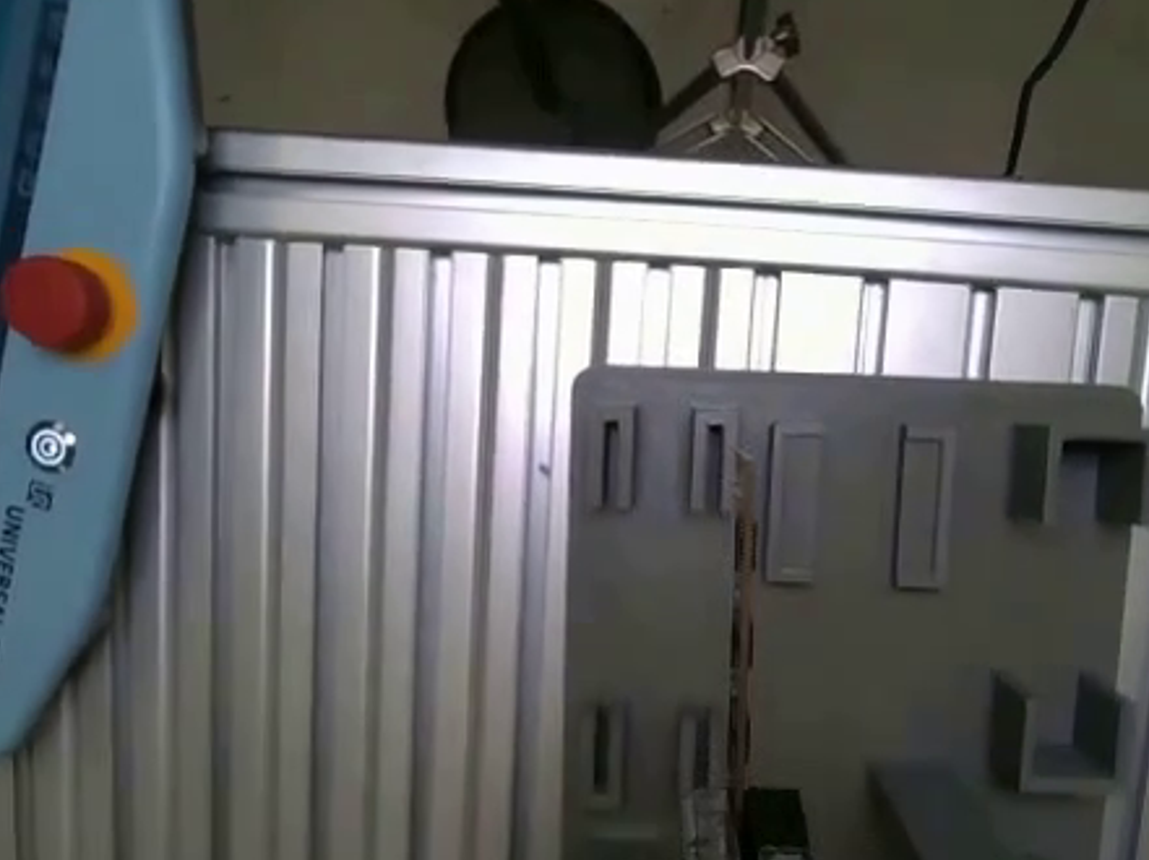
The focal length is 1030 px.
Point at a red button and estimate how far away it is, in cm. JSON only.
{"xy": [58, 303], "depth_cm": 32.1}
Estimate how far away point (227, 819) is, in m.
0.406
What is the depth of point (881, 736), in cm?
38.9
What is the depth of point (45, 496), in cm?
35.0
